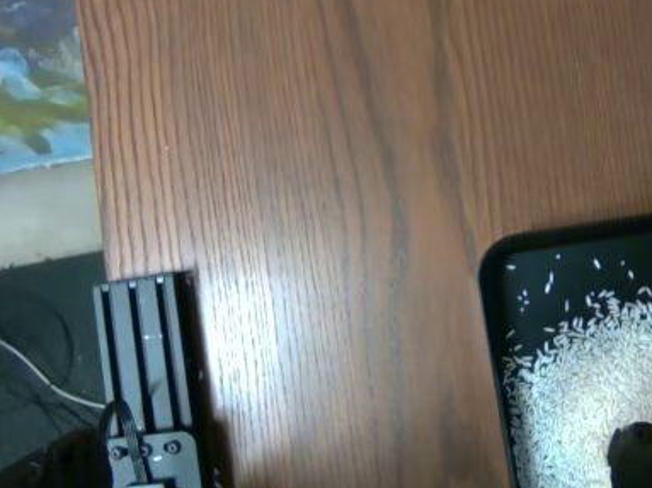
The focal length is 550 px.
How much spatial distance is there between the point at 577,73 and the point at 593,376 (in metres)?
0.195

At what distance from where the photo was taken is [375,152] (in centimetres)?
37.4

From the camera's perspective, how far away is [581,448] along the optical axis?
33.7 cm

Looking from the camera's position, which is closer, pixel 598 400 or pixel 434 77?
pixel 598 400

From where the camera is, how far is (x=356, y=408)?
1.208ft

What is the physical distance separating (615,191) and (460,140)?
104 mm

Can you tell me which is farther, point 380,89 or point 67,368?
point 67,368

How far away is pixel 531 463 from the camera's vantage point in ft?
1.123

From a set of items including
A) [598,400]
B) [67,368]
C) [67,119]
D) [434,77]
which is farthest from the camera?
[67,368]

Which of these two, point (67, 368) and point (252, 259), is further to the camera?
point (67, 368)

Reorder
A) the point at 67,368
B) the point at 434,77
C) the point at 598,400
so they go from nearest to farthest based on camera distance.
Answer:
the point at 598,400
the point at 434,77
the point at 67,368

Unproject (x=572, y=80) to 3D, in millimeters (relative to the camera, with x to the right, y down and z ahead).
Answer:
(161, -106, 353)

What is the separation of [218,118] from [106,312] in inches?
6.09

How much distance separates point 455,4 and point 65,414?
127.7 cm

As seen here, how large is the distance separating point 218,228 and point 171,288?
2.05 inches

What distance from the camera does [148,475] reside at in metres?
0.362

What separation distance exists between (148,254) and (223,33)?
166mm

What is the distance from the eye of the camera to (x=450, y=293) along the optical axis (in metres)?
0.360

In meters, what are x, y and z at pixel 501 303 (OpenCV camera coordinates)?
(0.114, 0.039, 0.351)

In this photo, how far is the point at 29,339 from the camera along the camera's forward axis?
132.5 cm

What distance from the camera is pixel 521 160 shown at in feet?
1.168

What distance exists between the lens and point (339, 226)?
0.376 meters

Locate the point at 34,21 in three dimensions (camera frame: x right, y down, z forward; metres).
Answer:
(-0.370, -0.284, 0.729)
